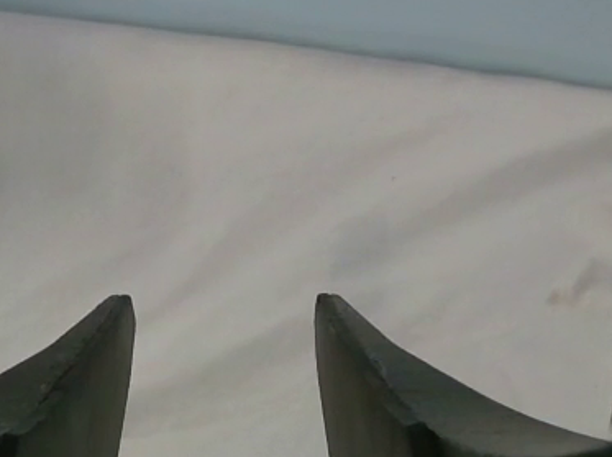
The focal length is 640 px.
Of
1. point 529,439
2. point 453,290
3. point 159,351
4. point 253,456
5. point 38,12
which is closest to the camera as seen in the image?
point 529,439

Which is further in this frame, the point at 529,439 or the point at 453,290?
the point at 453,290

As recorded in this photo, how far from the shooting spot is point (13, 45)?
0.159m

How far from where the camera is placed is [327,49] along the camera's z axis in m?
0.224

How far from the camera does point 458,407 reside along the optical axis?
0.284 ft

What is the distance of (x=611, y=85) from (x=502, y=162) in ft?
0.291

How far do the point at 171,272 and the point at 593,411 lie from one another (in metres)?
0.306

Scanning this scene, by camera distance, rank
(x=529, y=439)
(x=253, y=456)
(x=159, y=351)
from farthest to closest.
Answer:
(x=253, y=456) → (x=159, y=351) → (x=529, y=439)

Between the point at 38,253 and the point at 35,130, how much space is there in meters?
0.035

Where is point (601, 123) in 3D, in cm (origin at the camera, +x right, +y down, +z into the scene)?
(14.3, -5.1, 33.3)

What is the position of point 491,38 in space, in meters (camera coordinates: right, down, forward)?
(0.075, -0.078, 0.273)

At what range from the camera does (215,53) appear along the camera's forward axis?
0.641ft

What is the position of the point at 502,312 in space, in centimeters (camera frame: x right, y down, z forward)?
(9.3, 4.0, 32.0)

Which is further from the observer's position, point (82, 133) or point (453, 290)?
point (453, 290)

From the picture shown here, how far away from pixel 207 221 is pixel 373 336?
10.2cm

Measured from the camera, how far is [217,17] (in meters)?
0.194

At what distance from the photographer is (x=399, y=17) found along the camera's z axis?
9.40 inches

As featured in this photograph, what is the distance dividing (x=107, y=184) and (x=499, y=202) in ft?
0.602

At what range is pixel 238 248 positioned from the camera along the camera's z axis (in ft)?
0.715

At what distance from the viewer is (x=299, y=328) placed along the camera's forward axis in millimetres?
243

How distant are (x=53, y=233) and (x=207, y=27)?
3.04 inches

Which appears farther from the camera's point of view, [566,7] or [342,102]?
[566,7]

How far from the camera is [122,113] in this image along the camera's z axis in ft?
0.596
